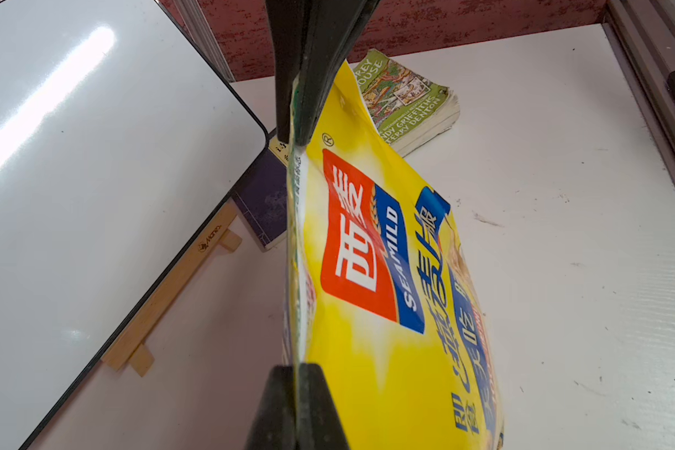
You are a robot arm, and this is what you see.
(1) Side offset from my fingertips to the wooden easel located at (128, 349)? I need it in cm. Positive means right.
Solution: -16.2
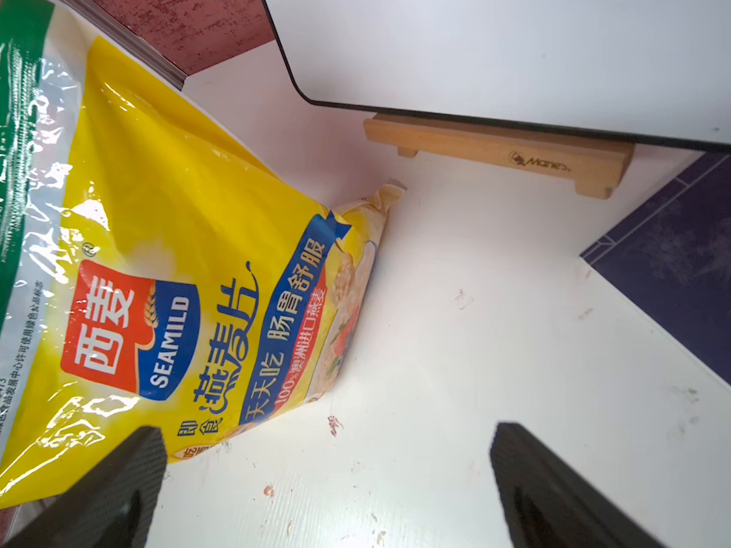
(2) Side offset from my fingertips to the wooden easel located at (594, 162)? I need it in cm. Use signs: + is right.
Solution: +15.6
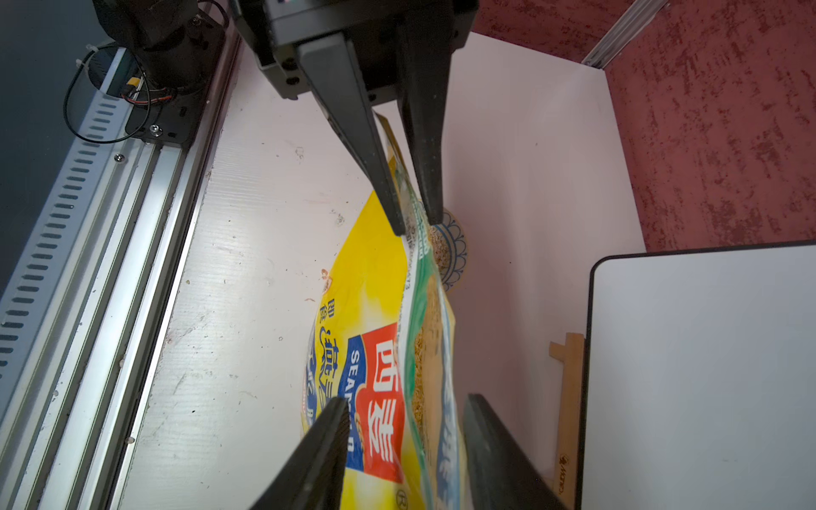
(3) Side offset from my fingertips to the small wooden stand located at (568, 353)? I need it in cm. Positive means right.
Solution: +20.7
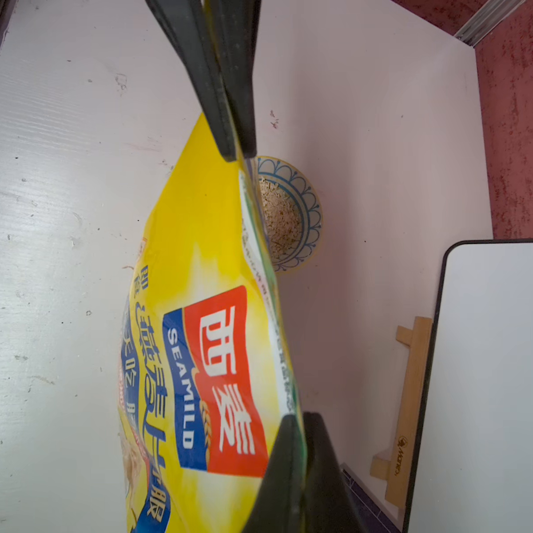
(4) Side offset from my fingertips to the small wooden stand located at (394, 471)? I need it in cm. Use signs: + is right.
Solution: +10.1
